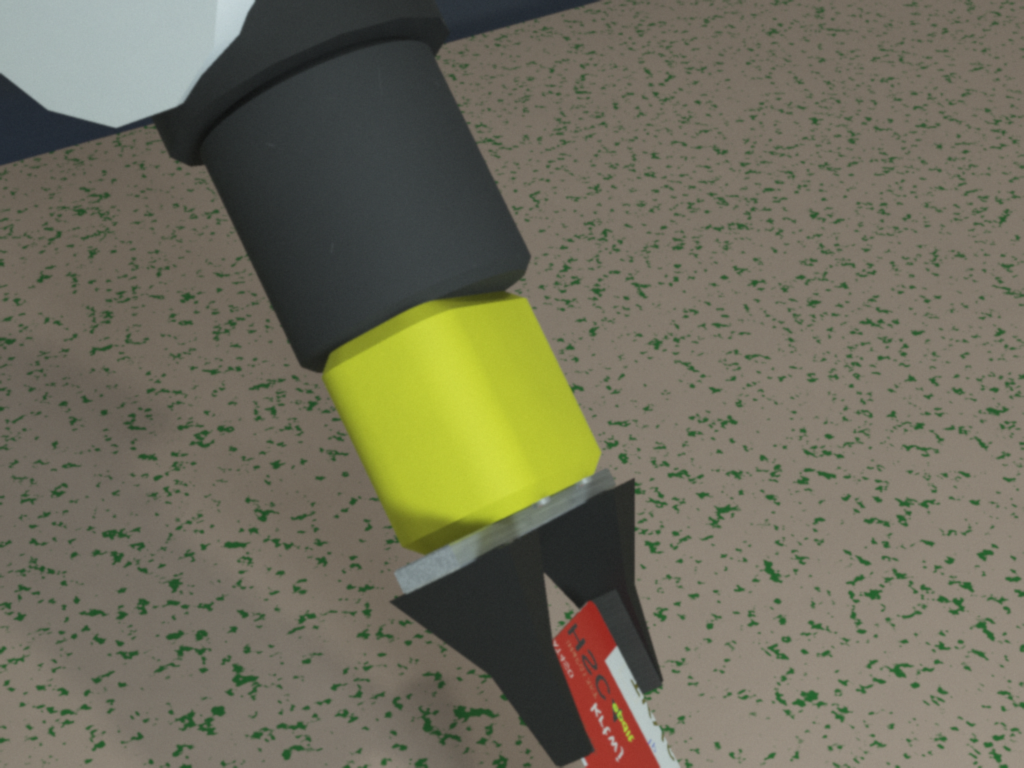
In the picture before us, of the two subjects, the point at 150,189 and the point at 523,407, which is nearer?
the point at 523,407

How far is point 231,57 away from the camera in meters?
0.43

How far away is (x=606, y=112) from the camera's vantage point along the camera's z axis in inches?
41.15

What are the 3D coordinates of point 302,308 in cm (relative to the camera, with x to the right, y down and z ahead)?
(-5.3, -1.9, 44.1)

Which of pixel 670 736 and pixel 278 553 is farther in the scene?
pixel 278 553

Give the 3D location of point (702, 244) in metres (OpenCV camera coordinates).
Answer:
(0.098, -0.072, 0.904)

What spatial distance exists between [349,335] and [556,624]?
0.25 meters

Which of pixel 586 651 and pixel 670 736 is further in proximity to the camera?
pixel 670 736

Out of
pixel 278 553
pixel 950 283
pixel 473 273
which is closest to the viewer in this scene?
pixel 473 273

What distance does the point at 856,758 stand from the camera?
594 mm

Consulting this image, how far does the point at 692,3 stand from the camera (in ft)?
3.93

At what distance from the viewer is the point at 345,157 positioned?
0.43 m

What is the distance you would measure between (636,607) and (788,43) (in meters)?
0.72

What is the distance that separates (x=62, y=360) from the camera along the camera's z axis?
0.81 meters

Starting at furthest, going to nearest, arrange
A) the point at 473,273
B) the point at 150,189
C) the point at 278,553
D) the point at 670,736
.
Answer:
the point at 150,189 → the point at 278,553 → the point at 670,736 → the point at 473,273

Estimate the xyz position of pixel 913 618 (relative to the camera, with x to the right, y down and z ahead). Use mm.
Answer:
(150, 88, 655)

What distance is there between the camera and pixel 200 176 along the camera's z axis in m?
0.98

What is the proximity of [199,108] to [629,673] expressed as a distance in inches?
7.42

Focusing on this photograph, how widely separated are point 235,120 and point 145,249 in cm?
48.0

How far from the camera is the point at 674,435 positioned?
75.7 cm

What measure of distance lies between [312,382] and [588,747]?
1.308 feet

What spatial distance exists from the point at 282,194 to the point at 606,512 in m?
0.13

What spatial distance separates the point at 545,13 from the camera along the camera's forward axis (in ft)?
4.21
